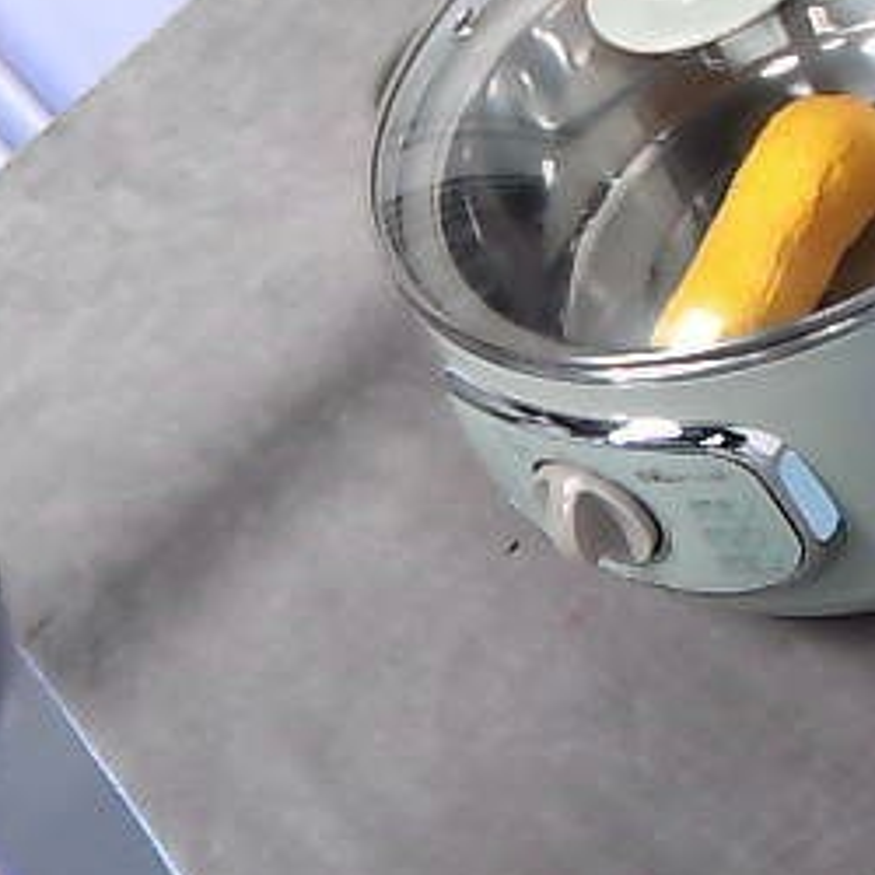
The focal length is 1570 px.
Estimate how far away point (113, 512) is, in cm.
64.9
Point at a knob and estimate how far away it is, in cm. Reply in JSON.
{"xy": [593, 519], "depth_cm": 40.3}
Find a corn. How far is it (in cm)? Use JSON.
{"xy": [810, 183], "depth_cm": 46.1}
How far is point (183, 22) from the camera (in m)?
0.900
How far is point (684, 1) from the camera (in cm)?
41.0
